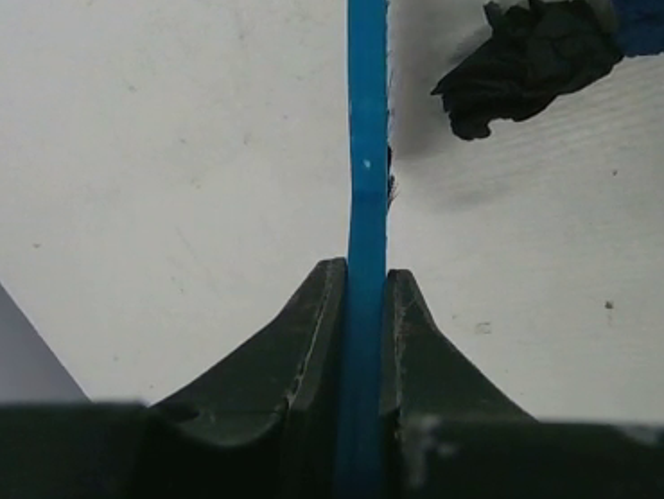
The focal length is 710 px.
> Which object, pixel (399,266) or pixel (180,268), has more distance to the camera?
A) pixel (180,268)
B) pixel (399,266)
A) pixel (180,268)
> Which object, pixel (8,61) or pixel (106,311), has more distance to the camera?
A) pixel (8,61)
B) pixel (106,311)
B) pixel (106,311)
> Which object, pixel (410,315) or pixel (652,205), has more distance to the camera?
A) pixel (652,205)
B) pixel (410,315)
A) pixel (652,205)
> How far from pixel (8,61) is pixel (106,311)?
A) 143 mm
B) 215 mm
A) 143 mm
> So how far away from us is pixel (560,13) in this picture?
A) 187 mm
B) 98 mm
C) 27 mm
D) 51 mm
A) 187 mm
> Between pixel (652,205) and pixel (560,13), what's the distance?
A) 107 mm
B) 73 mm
B) 73 mm
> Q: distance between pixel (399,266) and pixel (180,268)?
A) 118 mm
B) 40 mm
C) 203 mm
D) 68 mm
A) 118 mm
